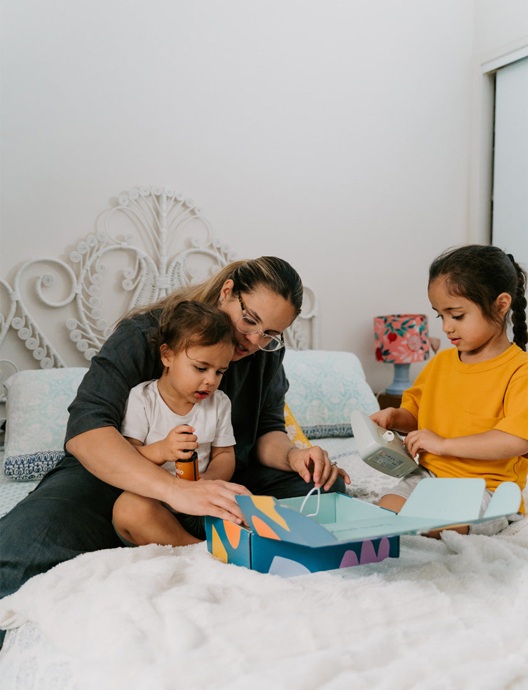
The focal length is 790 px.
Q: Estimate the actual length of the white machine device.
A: Approximately 17 cm.
